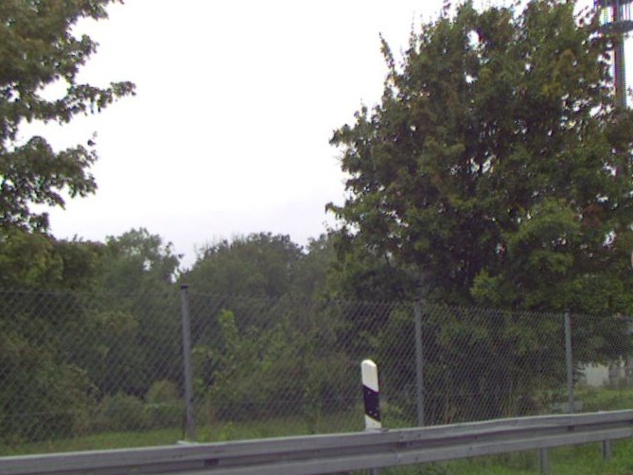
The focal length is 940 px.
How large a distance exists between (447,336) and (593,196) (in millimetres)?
4944

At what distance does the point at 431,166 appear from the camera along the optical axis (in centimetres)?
1817

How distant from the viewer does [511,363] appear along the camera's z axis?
1787cm

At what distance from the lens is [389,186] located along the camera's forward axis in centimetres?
1903

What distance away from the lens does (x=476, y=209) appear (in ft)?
61.0

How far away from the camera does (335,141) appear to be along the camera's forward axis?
70.0 ft

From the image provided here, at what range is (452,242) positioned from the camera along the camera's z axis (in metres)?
18.7

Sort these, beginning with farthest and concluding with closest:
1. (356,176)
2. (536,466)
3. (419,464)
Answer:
(356,176)
(536,466)
(419,464)

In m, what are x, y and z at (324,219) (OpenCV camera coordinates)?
(0.17, -0.35, 20.53)

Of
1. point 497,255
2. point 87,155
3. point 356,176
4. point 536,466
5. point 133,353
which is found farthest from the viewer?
point 133,353

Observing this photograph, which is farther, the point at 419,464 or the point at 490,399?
the point at 490,399

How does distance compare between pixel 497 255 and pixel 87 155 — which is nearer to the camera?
pixel 87 155

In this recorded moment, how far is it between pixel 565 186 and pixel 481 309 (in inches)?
113

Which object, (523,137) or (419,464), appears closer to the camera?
(419,464)

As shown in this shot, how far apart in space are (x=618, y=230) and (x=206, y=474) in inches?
663

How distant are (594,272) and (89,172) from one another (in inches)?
428

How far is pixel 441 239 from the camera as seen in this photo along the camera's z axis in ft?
60.6

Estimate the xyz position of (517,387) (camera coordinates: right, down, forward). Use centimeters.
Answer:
(449, 323, 2106)

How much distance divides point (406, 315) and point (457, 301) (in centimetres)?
132

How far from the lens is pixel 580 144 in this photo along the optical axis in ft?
60.1

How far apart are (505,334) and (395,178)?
367cm

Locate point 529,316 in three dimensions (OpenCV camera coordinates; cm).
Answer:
(397, 143, 1774)

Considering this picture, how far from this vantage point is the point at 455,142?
59.3ft
